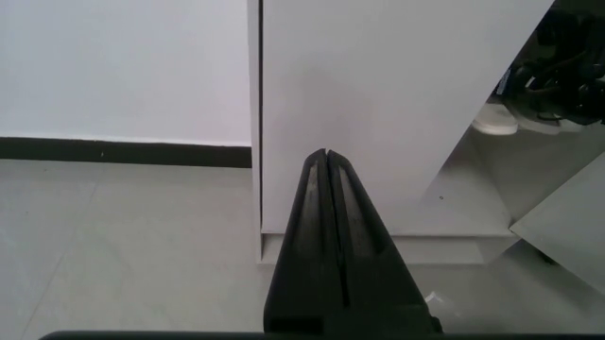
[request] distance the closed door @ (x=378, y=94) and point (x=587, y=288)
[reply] ~61.2 centimetres.
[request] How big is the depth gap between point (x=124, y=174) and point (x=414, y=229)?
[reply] ~14.9 centimetres.
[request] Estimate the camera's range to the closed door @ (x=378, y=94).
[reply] ~25.9 centimetres.
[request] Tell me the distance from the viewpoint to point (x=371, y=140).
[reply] ~29.9 centimetres.
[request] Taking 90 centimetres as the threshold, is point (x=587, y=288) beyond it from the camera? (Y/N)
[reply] N.
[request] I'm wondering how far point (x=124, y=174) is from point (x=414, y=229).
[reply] ~54.1 centimetres.
